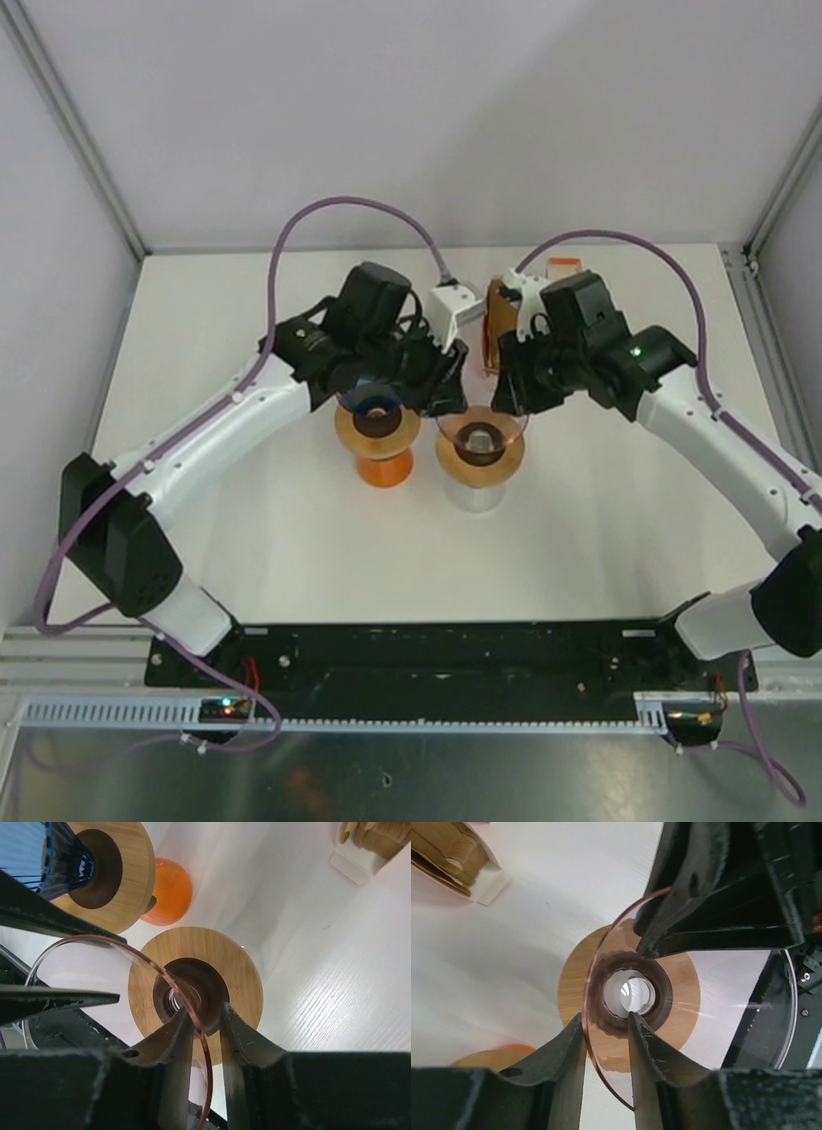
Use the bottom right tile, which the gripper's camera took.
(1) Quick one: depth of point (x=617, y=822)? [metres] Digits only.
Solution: 0.392
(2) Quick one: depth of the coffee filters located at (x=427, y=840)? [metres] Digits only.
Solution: 0.265
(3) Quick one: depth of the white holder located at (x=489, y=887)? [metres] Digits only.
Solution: 0.343
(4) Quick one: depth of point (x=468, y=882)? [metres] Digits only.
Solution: 0.324
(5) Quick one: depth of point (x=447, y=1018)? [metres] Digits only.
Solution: 0.323
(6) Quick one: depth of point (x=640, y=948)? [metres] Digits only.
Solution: 0.162
